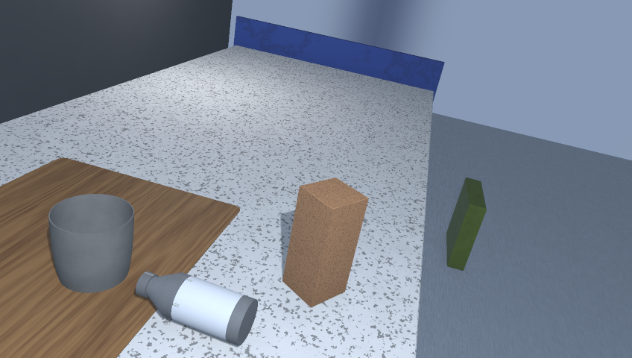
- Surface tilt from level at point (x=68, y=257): 88 degrees
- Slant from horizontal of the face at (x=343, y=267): 90 degrees
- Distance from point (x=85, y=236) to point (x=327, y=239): 292 mm
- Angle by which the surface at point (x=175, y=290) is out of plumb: 55 degrees
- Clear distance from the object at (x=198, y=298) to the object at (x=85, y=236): 39 mm
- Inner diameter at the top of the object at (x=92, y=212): 96 mm
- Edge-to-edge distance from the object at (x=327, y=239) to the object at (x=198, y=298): 86 mm
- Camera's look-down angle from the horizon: 25 degrees
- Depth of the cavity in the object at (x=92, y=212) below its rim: 86 mm
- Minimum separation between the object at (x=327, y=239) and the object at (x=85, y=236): 209 mm
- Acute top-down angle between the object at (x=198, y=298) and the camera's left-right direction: 18 degrees
